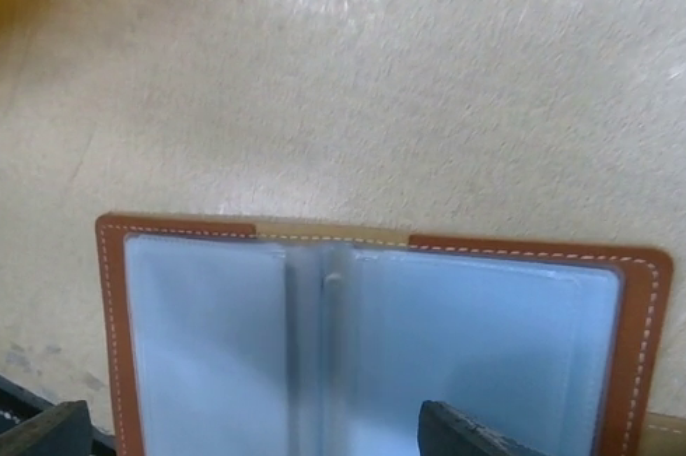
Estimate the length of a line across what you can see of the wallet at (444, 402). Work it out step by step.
True size: about 15.9 cm
Edges: (109, 378), (644, 417)
Size in the image = sqrt((644 - 109)^2 + (417 - 378)^2) = 536 px
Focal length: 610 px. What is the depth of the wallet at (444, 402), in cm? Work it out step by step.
Distance from the camera = focal length * true size / size in the image = 610 * 15.9 / 536 = 18.1 cm
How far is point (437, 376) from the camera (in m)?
0.16
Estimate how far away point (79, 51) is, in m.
0.18
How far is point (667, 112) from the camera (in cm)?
12.8
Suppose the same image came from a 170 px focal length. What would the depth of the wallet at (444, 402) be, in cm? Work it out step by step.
Distance from the camera = focal length * true size / size in the image = 170 * 15.9 / 536 = 5.0 cm
